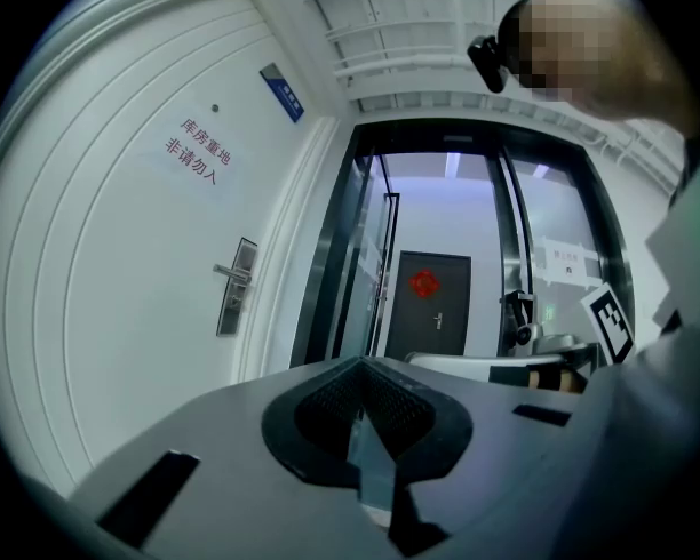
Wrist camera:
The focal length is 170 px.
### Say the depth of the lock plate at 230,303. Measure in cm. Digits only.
50

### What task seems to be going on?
Possibly going through a doorway with a gripper

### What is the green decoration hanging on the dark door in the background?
It's red, not green.

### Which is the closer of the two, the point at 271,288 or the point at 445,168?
point at 271,288

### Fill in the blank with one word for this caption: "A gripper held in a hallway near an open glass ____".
door

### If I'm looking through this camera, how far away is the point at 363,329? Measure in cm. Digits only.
128

